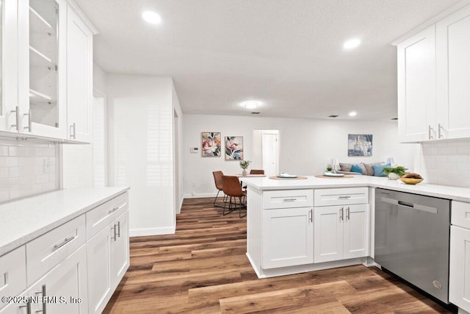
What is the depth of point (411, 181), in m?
1.947
